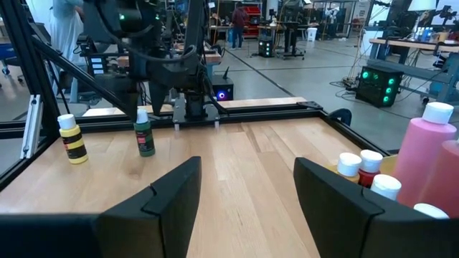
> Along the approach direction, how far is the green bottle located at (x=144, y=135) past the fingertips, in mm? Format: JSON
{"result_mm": 348}
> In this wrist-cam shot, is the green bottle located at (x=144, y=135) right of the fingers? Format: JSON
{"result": false}
